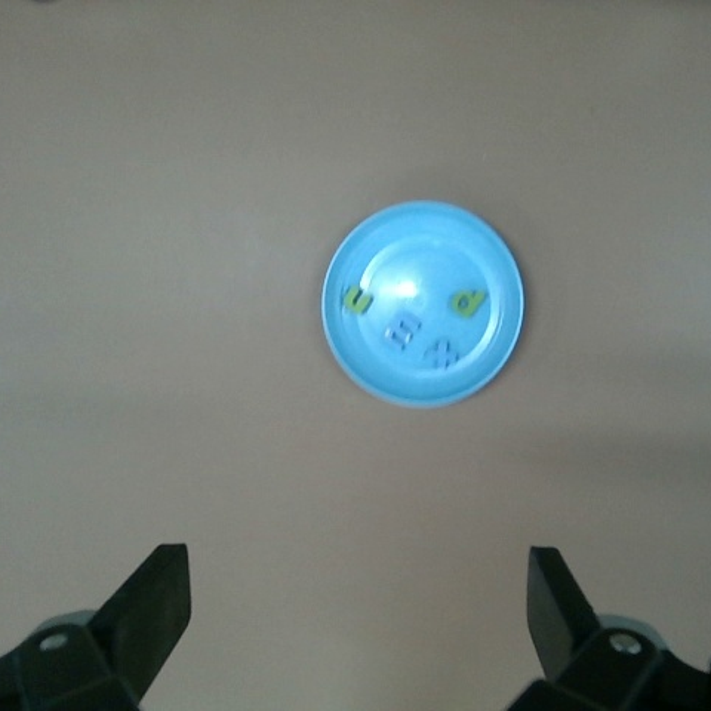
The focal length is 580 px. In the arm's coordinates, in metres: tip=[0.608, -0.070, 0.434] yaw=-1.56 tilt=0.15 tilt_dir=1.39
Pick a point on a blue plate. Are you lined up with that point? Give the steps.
Blue plate: pixel (424, 296)
Spot straight below the gripper: (445, 398)
Offset right in the picture ≈ -0.020 m
Offset up in the picture ≈ 0.101 m
Picture right, in the arm's axes = (cos(yaw), sin(yaw)) = (cos(-1.56), sin(-1.56)) = (0.011, -1.000)
Picture up, in the arm's axes = (-sin(yaw), cos(yaw)) = (1.000, 0.011)
Move = offset right · picture right + offset up · picture up = -0.020 · (0.011, -1.000) + 0.101 · (1.000, 0.011) = (0.101, 0.021) m
Target = tip + move = (0.608, -0.070) + (0.101, 0.021) = (0.709, -0.049) m
Distance to move = √(0.101² + 0.021²) = 0.103 m
Lined up (within 0.02 m)? 0.103 ≥ 0.02, so no
